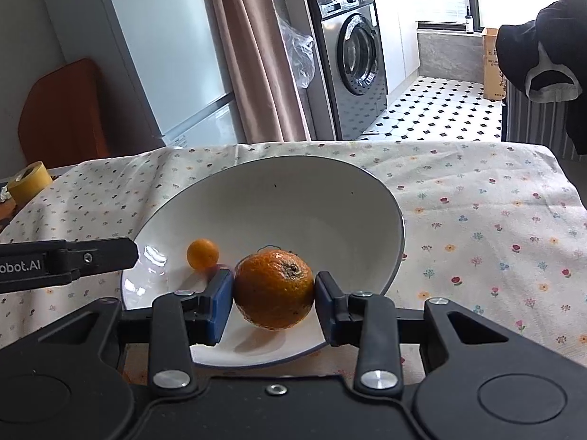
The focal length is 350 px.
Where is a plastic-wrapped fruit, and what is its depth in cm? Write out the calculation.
Location: (272, 281)
Opposite edges: (274, 249), (274, 329)
Apparent size = 329 - 249 = 80 px
Actual size ≈ 3.0 cm
Distance from the camera = focal length · actual size / apparent size = 350 · 3.0 / 80 = 13.1 cm
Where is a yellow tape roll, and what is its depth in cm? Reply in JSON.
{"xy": [32, 178], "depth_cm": 46.1}
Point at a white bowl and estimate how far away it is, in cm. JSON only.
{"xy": [325, 211], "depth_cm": 28.3}
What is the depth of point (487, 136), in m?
1.605
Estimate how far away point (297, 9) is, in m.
1.340
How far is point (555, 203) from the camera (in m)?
0.231
